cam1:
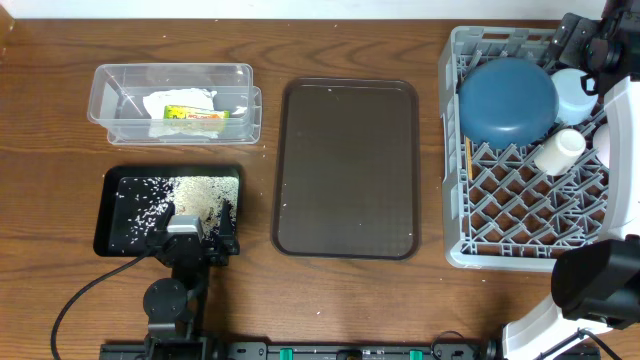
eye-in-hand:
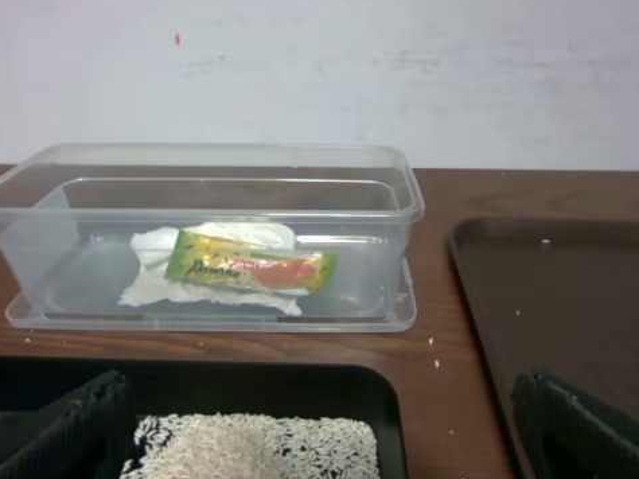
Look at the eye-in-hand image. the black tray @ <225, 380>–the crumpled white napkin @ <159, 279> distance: 10.1 centimeters
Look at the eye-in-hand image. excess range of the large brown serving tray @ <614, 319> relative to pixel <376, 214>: 6.1 centimeters
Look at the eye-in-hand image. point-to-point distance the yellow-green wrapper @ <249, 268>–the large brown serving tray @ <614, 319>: 29.3 centimeters
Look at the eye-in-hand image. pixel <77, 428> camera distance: 7.3 centimeters
